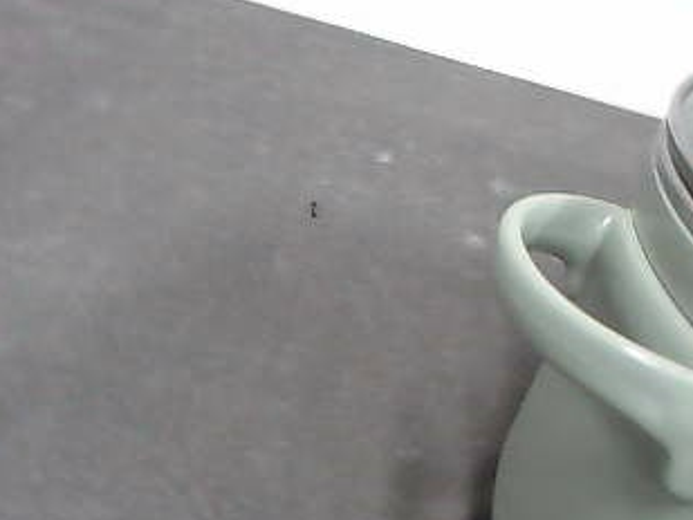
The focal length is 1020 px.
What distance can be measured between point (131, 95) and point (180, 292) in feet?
0.601

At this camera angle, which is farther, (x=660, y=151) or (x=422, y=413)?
(x=422, y=413)

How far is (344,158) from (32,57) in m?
0.166

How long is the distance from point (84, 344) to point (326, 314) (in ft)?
0.310

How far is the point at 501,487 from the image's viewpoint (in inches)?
10.89

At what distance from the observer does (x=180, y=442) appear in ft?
1.045

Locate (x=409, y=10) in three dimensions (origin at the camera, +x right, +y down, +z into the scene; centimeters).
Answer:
(4.4, -17.2, 72.3)

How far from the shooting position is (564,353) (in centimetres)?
18.1

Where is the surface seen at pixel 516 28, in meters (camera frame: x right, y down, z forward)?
(0.120, -0.162, 0.723)

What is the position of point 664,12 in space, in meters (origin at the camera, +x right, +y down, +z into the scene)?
(0.221, -0.172, 0.708)

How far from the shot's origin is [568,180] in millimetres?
596

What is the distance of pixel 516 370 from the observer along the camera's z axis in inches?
15.72

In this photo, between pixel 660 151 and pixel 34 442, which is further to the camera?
pixel 34 442

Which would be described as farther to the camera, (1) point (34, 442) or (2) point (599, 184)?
(2) point (599, 184)

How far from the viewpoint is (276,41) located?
2.229ft

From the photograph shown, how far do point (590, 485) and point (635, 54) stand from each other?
565 millimetres

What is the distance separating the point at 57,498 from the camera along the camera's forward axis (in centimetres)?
28.8

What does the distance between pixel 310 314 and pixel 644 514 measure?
0.712 ft

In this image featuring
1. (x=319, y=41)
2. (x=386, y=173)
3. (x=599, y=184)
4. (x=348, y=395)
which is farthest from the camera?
(x=319, y=41)

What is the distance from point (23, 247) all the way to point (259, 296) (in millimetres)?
87

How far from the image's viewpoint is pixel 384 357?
0.386m

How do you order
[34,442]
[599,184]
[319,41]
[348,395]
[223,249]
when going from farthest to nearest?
[319,41]
[599,184]
[223,249]
[348,395]
[34,442]

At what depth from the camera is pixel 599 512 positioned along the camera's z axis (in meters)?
0.213
